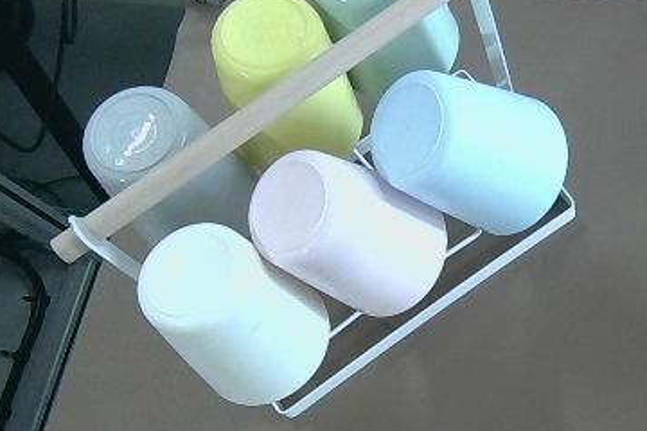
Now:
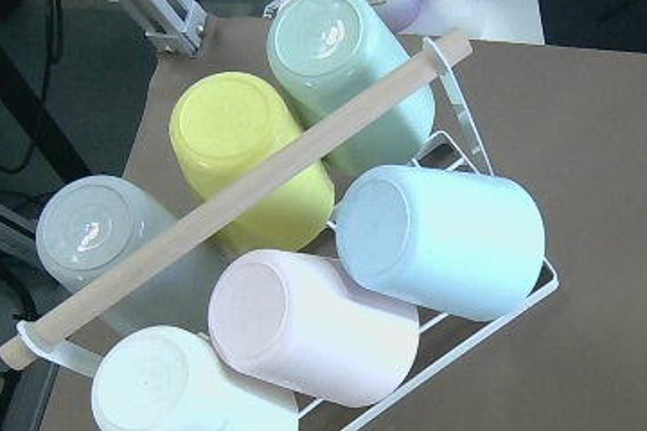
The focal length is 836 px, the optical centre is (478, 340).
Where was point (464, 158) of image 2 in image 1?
hidden
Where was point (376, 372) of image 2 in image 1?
[403, 280]
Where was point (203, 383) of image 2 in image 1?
[245, 275]
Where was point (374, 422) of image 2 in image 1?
[397, 347]
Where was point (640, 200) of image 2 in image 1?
out of view
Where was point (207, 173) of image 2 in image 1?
[246, 82]
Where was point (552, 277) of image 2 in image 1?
[569, 206]
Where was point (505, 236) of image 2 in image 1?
[531, 143]
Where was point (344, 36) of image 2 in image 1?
out of view
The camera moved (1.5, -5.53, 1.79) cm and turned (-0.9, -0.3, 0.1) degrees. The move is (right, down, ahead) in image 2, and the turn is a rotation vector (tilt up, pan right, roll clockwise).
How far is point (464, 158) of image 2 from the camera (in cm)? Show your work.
Match in image 1: hidden, so can't triangulate
Estimated depth ~ 54.0 cm
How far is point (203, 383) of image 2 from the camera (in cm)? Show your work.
Match in image 1: (245, 275)
Lens distortion: small
With the camera's turn undone = (245, 275) rotated by (0.9, 0.3, -0.1) degrees = (249, 262)
Disparity in y = 262 - 383 = -121 px
Pixels from centre = 262 - 340 = -78 px
Depth = (focal length * move down - pixels from centre * move ahead) / disparity = (836 * (-5.53) - (-78) * 1.79) / (-121) = (-4623.08 - (-139.62)) / (-121) = -4483.46 / (-121) = 37.1 cm
